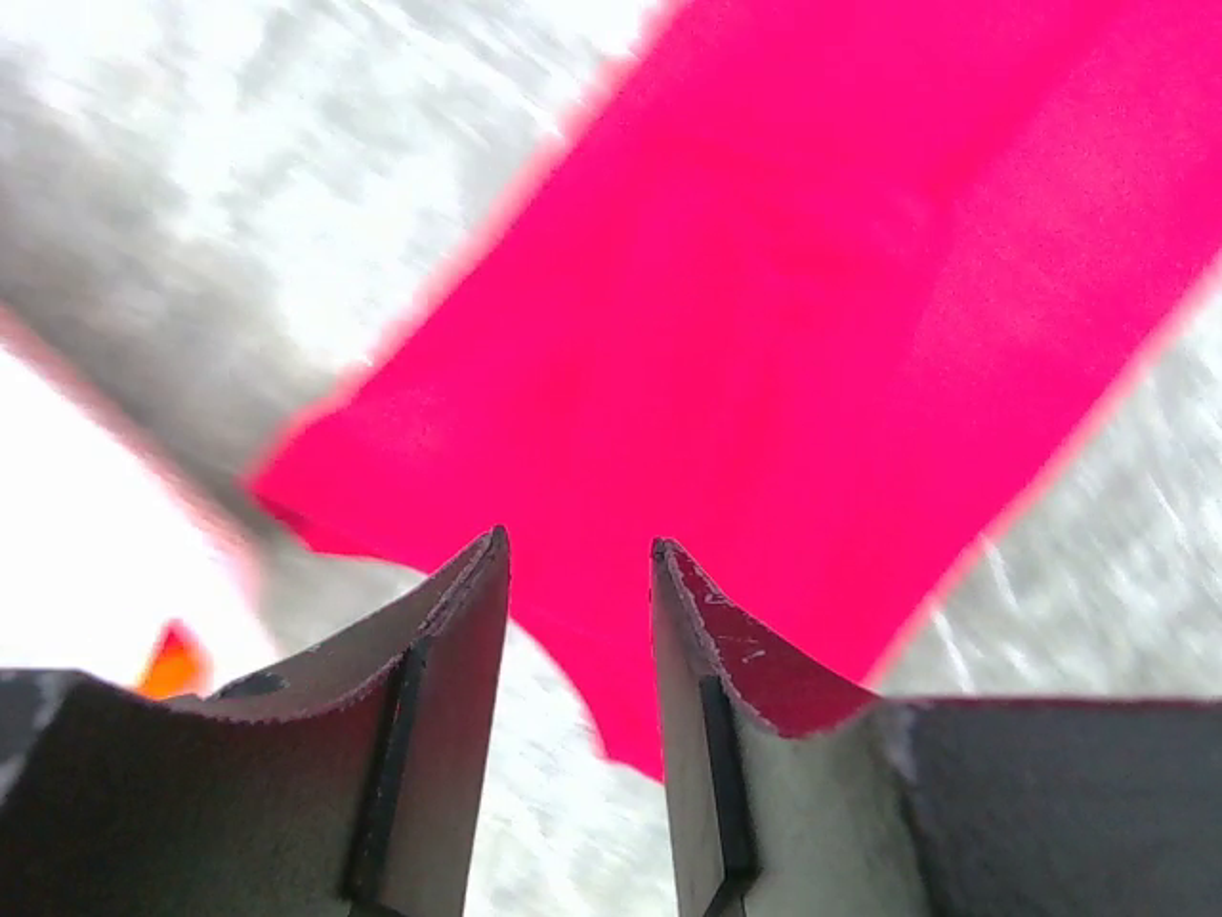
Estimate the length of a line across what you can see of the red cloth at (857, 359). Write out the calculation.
True size ≈ 22.4 cm
Endpoints: (591, 115), (1016, 505)
Apparent size = √((1016 - 591)² + (505 - 115)²) = 577 px
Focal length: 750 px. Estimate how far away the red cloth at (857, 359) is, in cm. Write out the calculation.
Distance from the camera = focal length × true size / apparent size = 750 × 22.4 / 577 = 29.1 cm
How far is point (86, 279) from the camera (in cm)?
26.4
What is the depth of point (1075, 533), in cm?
30.7
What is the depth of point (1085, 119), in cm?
26.7
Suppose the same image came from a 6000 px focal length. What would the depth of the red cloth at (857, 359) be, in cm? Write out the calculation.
Distance from the camera = focal length × true size / apparent size = 6000 × 22.4 / 577 = 232.9 cm
